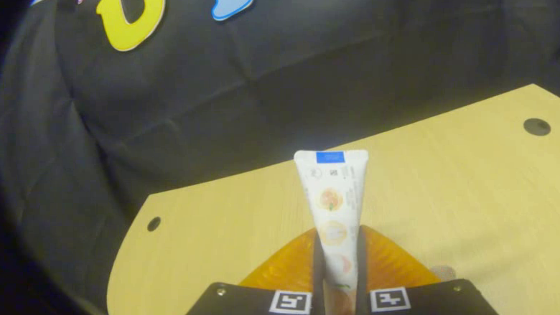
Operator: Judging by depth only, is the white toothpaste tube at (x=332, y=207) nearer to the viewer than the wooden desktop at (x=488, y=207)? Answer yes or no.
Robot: yes
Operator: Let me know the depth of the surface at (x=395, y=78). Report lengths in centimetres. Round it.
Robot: The camera is 42 centimetres from the surface at (x=395, y=78).
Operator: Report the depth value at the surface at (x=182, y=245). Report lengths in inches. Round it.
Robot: 16 inches from the camera.
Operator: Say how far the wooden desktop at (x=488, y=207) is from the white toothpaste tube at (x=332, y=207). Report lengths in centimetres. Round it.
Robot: Roughly 23 centimetres.
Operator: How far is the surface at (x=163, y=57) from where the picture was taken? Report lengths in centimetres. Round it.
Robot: Depth: 50 centimetres.
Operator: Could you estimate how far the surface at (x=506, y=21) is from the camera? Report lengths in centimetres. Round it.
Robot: It's 25 centimetres away.
